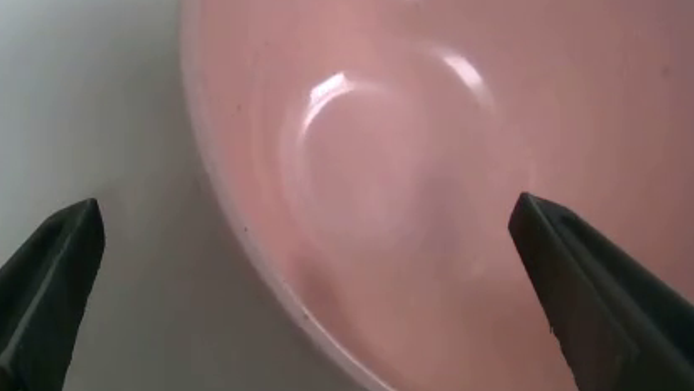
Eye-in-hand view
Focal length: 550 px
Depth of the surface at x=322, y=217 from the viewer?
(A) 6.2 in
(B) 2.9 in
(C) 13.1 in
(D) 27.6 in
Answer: (A) 6.2 in
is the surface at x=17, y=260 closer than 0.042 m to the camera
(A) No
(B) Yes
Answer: (A) No
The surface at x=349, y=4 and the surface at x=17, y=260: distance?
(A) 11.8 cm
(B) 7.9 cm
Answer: (A) 11.8 cm
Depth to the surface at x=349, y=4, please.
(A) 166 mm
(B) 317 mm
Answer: (A) 166 mm
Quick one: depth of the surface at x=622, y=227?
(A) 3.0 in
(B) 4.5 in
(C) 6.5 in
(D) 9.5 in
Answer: (C) 6.5 in
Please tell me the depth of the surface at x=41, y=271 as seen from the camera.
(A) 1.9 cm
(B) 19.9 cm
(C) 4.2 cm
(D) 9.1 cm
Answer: (D) 9.1 cm
